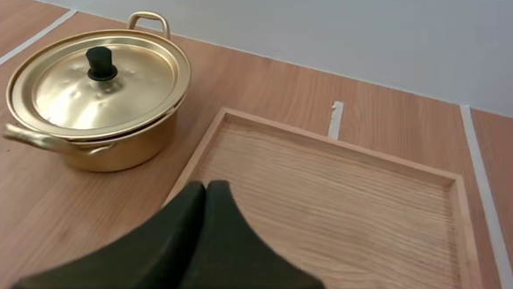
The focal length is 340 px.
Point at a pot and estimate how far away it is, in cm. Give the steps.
Position in the image: (95, 101)
Opposite edges: (4, 137), (190, 69)
Apparent span = √((190 − 4)² + (137 − 69)²) = 198 px
True span ≈ 17.0 cm
Depth = focal length × true span / apparent span = 340 × 17.0 / 198 = 29.2 cm
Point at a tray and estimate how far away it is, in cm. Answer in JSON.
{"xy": [342, 206], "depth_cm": 32.4}
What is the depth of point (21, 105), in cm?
30.2
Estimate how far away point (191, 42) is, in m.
0.52
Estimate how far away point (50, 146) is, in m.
0.26
